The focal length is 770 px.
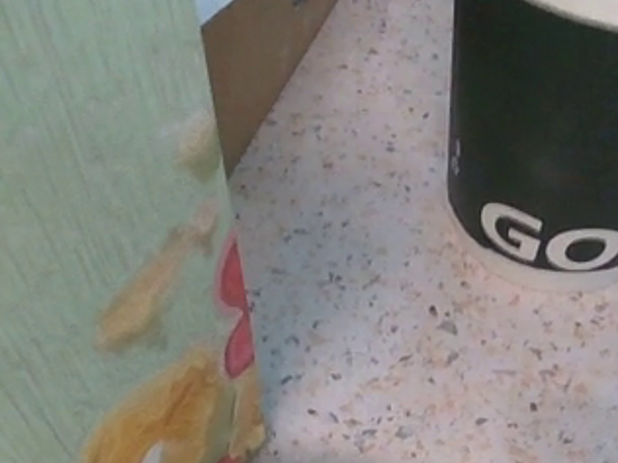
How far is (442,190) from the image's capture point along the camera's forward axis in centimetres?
24.7

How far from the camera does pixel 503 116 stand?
184 millimetres

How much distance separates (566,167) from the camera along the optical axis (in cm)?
18.1

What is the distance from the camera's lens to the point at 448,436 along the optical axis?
18.8 centimetres

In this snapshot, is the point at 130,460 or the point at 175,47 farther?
the point at 130,460

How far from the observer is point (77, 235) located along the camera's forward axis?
9.9 cm

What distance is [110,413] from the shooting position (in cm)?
12.4

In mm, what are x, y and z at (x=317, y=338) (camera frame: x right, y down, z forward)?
(3, 30, 209)

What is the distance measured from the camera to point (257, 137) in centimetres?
26.5

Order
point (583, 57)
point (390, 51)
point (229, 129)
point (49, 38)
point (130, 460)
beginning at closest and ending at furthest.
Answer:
point (49, 38), point (130, 460), point (583, 57), point (229, 129), point (390, 51)

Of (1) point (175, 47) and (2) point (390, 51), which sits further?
(2) point (390, 51)

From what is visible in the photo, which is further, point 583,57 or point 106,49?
point 583,57

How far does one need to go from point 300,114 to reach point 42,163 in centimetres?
18.9

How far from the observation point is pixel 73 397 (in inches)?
4.46

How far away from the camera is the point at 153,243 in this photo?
0.373 feet

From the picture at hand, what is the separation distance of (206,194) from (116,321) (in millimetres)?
24

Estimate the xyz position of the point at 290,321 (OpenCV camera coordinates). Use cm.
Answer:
(-0.5, 2.5, 21.3)

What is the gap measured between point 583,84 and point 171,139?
0.096 metres

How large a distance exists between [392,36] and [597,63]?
15.5 cm

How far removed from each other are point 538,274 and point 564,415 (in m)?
0.042

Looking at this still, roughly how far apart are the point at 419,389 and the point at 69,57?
0.138 meters

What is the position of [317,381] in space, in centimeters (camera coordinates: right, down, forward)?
(0.2, 4.0, 20.0)

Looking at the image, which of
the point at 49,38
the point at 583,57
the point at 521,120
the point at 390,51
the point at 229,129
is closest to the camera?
the point at 49,38
